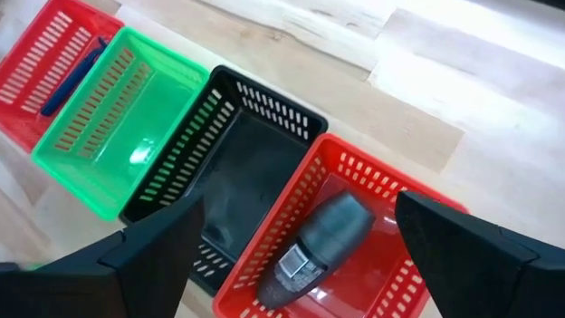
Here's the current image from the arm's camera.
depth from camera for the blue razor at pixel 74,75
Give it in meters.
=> The blue razor at pixel 74,75 lies at roughly 0.343 m from the camera.
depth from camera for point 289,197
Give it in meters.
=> Point 289,197 lies at roughly 0.220 m from the camera.
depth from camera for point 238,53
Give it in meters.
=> Point 238,53 lies at roughly 0.322 m from the camera.
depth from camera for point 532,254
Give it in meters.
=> Point 532,254 lies at roughly 0.062 m from the camera.
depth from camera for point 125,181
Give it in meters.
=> Point 125,181 lies at roughly 0.307 m from the camera.
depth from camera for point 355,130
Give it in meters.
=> Point 355,130 lies at roughly 0.278 m from the camera.
